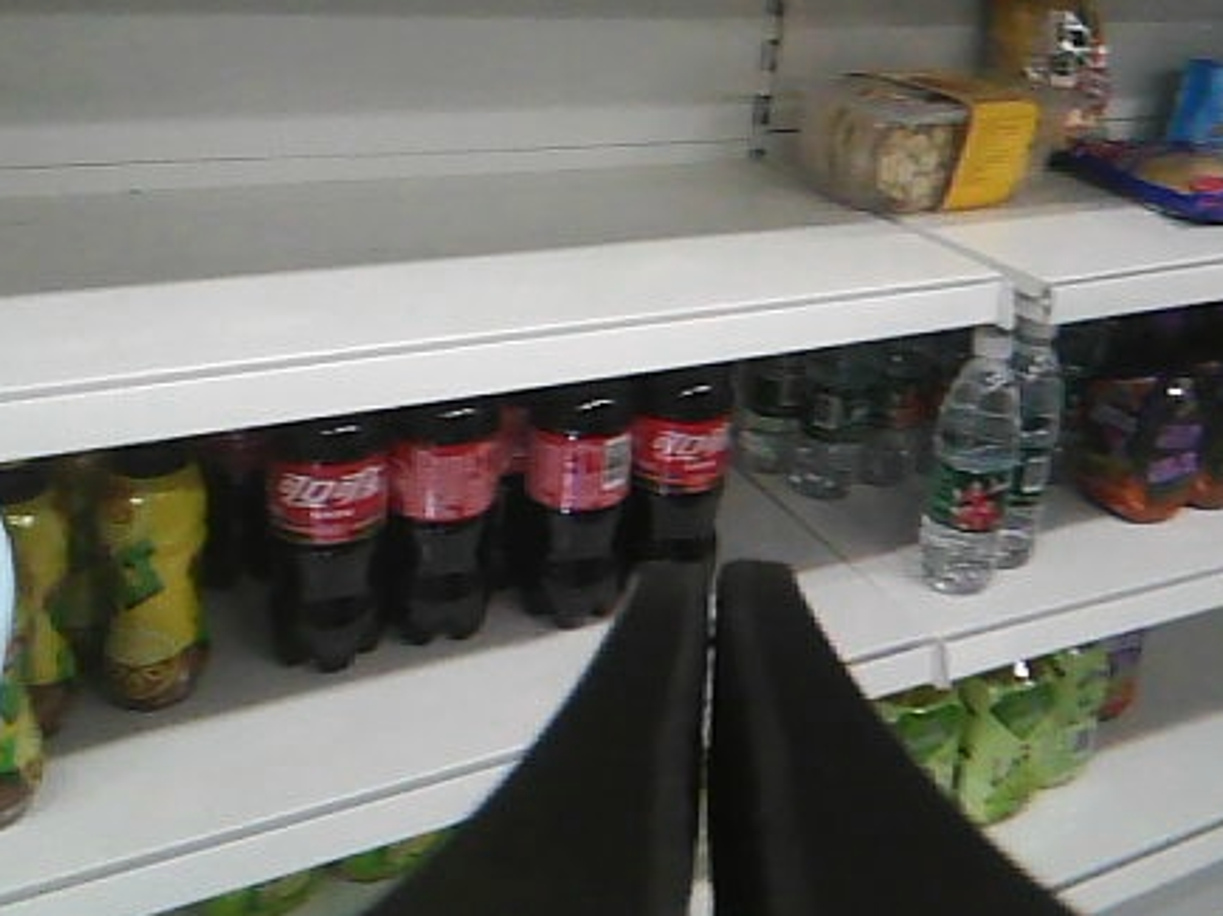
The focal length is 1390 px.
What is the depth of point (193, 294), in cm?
80.9
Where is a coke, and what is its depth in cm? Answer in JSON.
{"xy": [331, 472], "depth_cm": 91.7}
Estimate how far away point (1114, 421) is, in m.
1.280
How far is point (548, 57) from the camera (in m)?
1.122
